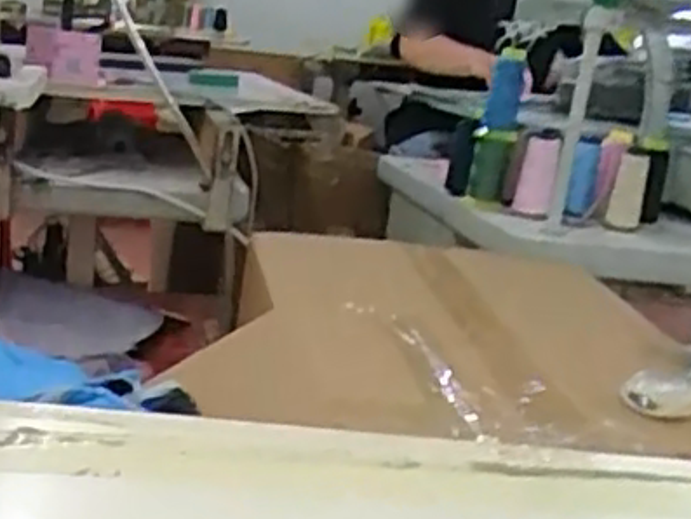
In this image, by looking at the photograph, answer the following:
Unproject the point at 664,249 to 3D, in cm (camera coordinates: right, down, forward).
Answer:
(39.3, -1.0, 138.0)

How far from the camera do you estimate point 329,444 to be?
64.2 centimetres

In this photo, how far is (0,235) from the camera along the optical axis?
3.853 ft

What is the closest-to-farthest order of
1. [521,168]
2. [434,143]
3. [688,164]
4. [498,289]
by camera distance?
[498,289], [521,168], [688,164], [434,143]

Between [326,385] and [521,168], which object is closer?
[326,385]

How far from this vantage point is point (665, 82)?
1492 mm

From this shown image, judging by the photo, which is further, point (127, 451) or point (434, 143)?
point (434, 143)

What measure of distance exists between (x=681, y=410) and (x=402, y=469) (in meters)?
0.34

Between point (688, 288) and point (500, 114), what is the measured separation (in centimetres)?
32.5

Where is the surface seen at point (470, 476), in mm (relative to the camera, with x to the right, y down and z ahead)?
(74, 134, 645)

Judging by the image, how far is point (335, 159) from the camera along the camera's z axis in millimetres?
1865

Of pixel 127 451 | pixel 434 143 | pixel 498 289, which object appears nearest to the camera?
pixel 127 451

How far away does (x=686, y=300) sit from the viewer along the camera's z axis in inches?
54.31

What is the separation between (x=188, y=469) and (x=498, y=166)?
0.94 metres

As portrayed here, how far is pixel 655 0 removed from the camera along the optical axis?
4.280 ft

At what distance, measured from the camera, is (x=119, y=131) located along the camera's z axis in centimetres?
142.1

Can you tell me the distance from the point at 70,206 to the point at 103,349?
0.20 m

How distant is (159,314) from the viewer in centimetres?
125.6

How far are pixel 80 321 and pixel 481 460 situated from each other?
632 mm

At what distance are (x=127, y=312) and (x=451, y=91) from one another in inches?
46.87

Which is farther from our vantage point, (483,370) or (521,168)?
(521,168)

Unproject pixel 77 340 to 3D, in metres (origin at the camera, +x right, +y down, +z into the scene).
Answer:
(-0.306, 0.092, 1.127)

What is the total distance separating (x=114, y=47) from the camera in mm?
1495
